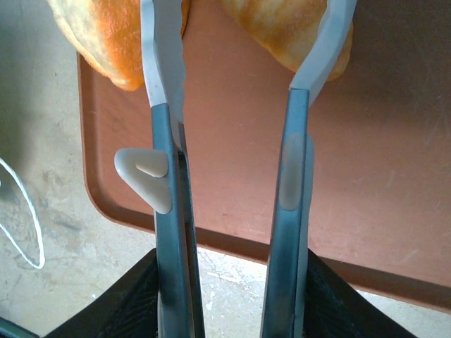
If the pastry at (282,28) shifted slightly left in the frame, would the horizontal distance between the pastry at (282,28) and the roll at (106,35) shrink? yes
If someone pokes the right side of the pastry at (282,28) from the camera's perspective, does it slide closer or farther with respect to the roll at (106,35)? closer
